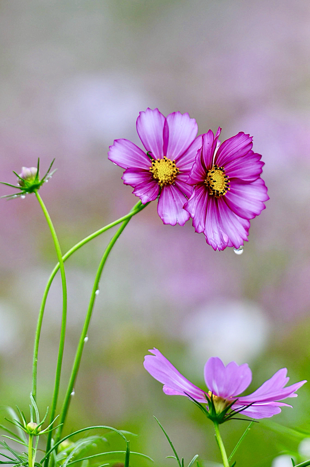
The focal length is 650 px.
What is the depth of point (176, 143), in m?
0.349
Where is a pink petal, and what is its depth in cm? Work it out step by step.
Position in the image: (273, 389)
Endpoints: (238, 402), (305, 380)
Apparent size = sqrt((305 - 238)**2 + (402 - 380)**2) = 71 px
Physical size ~ 3.2 cm
Distance from the camera = focal length * physical size / apparent size = 650 * 3.2 / 71 = 29.3 cm
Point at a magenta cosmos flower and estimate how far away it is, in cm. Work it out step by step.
Position in the image: (225, 386)
Endpoints: (145, 368), (296, 396)
Apparent size = sqrt((296 - 145)**2 + (396 - 368)**2) = 154 px
Physical size ~ 7.0 cm
Distance from the camera = focal length * physical size / apparent size = 650 * 7.0 / 154 = 29.5 cm
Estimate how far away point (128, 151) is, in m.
0.346
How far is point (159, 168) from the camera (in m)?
0.337
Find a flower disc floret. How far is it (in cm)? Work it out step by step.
Position in the image: (217, 181)
Endpoints: (215, 164), (219, 196)
Apparent size = sqrt((219 - 215)**2 + (196 - 164)**2) = 32 px
Physical size ~ 1.6 cm
Distance from the camera = focal length * physical size / apparent size = 650 * 1.6 / 32 = 32.5 cm
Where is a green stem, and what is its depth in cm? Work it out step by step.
Position in the image: (64, 313)
Endpoints: (36, 190), (49, 448)
Apparent size = sqrt((49 - 36)**2 + (448 - 190)**2) = 258 px
Physical size ~ 12.3 cm
Distance from the camera = focal length * physical size / apparent size = 650 * 12.3 / 258 = 31.0 cm
